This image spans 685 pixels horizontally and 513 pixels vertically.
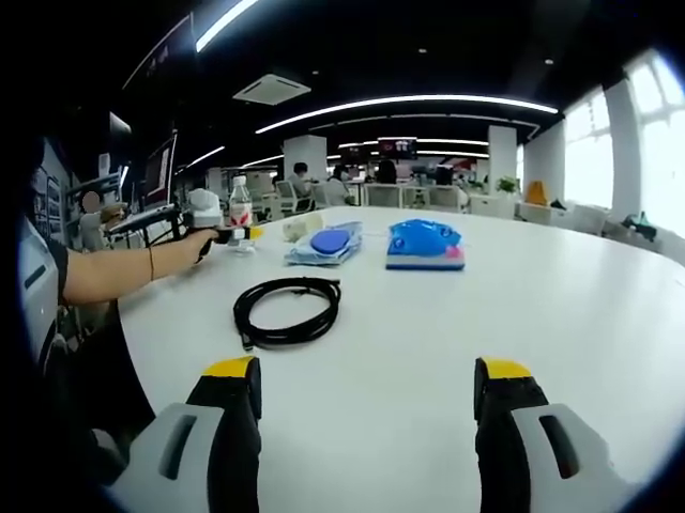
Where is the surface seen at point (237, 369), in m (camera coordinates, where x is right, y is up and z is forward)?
(-0.058, -0.051, 0.086)

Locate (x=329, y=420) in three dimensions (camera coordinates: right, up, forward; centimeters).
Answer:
(-2.1, -10.6, 12.3)

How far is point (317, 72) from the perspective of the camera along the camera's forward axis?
2.922 m

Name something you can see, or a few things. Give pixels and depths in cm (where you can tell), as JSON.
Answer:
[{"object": "blue pouch", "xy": [425, 243], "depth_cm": 36.9}, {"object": "coiled black cable", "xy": [287, 310]}]

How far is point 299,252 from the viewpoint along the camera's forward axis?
0.419 metres

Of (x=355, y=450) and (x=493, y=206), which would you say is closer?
(x=355, y=450)

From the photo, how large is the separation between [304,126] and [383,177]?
386.2cm

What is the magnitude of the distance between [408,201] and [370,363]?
3.371 m

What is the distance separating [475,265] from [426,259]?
0.102 meters

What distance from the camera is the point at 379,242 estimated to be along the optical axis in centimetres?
53.9

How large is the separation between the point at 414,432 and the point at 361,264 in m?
0.312

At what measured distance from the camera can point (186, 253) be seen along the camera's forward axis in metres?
0.328

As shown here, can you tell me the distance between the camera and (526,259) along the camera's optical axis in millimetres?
396

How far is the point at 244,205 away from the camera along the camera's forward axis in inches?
18.35

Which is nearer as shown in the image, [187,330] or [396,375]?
[396,375]

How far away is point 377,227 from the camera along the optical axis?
0.712 metres

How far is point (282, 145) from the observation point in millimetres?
5339

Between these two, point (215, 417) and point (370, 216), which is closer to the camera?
point (215, 417)
